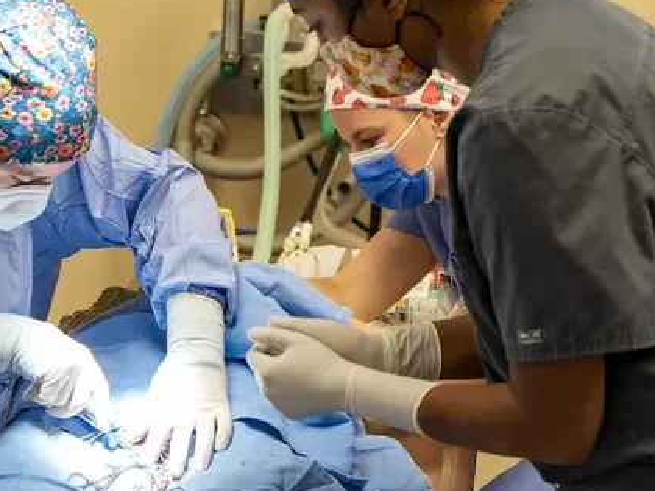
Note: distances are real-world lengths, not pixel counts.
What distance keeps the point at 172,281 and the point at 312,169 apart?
1.20 metres

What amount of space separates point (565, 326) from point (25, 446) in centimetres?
80

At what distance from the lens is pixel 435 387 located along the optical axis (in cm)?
137

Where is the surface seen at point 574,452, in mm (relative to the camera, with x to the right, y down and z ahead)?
(248, 209, 1287)

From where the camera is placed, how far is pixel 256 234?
2929 mm

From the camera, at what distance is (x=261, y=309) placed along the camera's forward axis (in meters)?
2.05

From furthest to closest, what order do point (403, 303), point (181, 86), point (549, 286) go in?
1. point (181, 86)
2. point (403, 303)
3. point (549, 286)

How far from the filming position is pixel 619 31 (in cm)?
127

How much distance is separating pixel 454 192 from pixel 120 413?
75 centimetres

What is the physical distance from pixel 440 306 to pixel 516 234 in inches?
47.1

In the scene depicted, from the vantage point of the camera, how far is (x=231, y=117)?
10.2ft

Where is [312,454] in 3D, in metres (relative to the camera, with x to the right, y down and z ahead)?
(-0.02, 0.29, 1.74)

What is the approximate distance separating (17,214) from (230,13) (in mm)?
1090

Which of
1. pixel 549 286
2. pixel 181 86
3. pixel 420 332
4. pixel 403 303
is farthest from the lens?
pixel 181 86

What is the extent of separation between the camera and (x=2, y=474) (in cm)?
159

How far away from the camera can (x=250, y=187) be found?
3200mm

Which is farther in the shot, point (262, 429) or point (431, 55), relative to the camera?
point (262, 429)

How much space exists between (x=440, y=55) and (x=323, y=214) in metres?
1.60

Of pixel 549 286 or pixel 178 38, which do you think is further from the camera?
pixel 178 38

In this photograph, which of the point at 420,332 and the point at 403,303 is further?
the point at 403,303

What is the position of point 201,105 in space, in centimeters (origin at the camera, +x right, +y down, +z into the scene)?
(-30, -33, 296)

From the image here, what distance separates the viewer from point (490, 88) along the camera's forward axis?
47.1 inches

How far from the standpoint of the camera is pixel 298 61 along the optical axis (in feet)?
8.87
